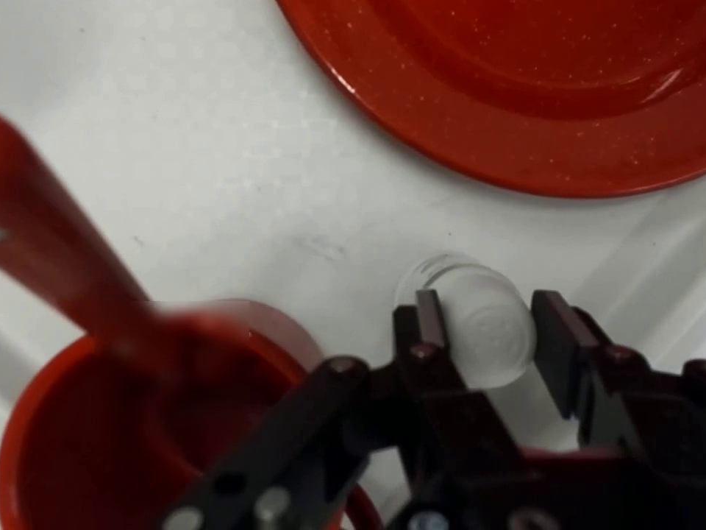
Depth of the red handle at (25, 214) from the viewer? I'd say 3.2 in.
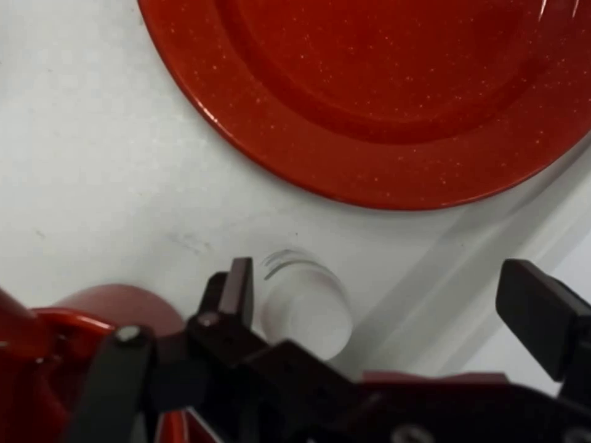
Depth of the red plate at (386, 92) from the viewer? I'd say 9.3 in.
